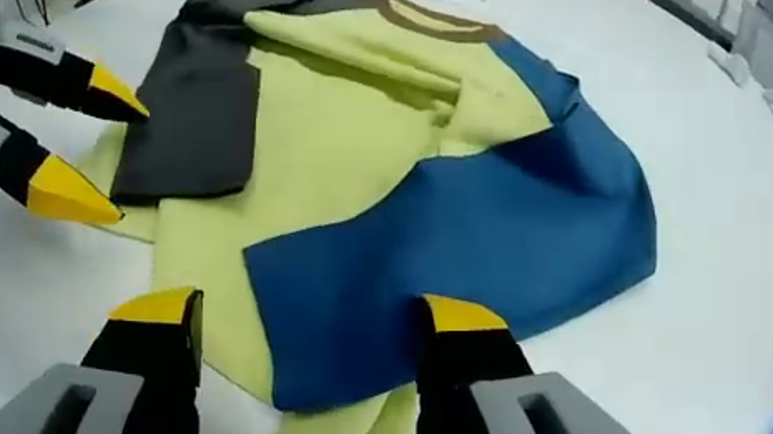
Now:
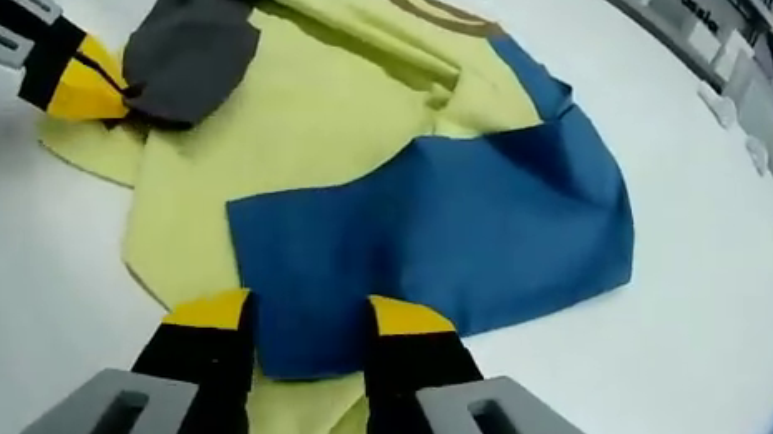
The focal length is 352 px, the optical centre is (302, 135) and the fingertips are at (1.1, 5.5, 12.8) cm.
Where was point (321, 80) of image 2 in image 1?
[324, 114]
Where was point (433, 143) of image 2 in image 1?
[437, 165]
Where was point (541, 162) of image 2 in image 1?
[550, 165]
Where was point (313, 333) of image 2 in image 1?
[329, 364]
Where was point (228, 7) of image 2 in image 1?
[226, 50]
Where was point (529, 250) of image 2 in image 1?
[545, 258]
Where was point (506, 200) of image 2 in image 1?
[517, 210]
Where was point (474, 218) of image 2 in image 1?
[485, 235]
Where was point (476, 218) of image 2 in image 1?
[487, 235]
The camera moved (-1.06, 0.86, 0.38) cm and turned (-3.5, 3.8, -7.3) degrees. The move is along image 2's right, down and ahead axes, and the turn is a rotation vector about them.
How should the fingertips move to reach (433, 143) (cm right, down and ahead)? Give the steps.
Same point in image 1: (437, 165)
Lens distortion: small
Without the rotation = (437, 165) rotated by (3.5, -3.8, 7.3) degrees = (407, 158)
Parallax in x = 407 − 433 = -26 px
Pixels from centre = 407 − 302 = 105 px
Depth = (focal length × move right − pixels from centre × move ahead) ÷ parallax = (352 × (-1.06) − 105 × 0.38) ÷ (-26) = (-373.12 − 39.9) ÷ (-26) = -413.02 ÷ (-26) = 15.9 cm
Right of the camera ≈ 6.2 cm
Down from the camera ≈ 0.4 cm
From the fingertips = (right, down, depth) − fingertips = (6.2, 0.4, 15.9) − (1.1, 5.5, 12.8) = (5.1, -5.1, 3.1) cm
Between the fingers? no
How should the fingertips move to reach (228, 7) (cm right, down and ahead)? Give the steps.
Same point in image 1: (226, 50)
Lens distortion: too large to triangulate
Depth by eye ≈ 26.1 cm
Right of the camera ≈ -5.8 cm
Down from the camera ≈ -10.2 cm
From the fingertips = (right, down, depth) − fingertips = (-5.8, -10.2, 26.1) − (1.1, 5.5, 12.8) = (-6.9, -15.7, 13.3) cm
Between the fingers? no
